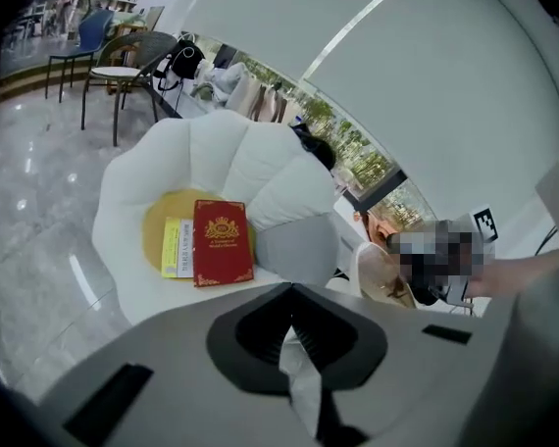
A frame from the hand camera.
- pixel of the red book: x=221, y=242
- distance from camera to the surface at x=239, y=94: 63.6 cm
